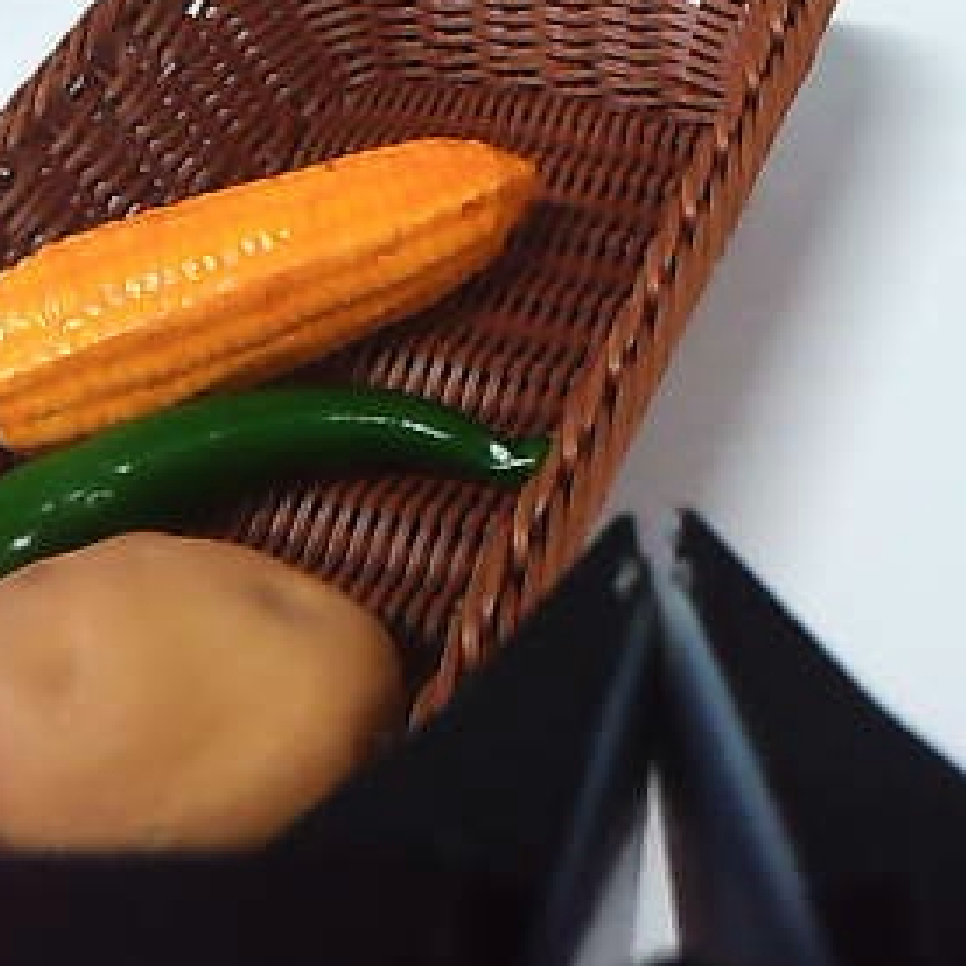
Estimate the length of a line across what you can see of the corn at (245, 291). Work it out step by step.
True span ~ 4.4 cm
Edge pixels: (215, 195), (272, 376)
Span in pixels = sqrt((272 - 215)**2 + (376 - 195)**2) = 190 px
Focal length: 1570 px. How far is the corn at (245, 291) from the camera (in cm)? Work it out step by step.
Distance from the camera = focal length * true span / span in pixels = 1570 * 4.4 / 190 = 36.4 cm
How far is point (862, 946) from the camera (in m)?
0.066
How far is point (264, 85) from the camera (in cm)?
45.1
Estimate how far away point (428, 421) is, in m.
0.349
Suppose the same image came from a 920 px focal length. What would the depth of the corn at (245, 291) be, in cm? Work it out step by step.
Distance from the camera = focal length * true span / span in pixels = 920 * 4.4 / 190 = 21.3 cm
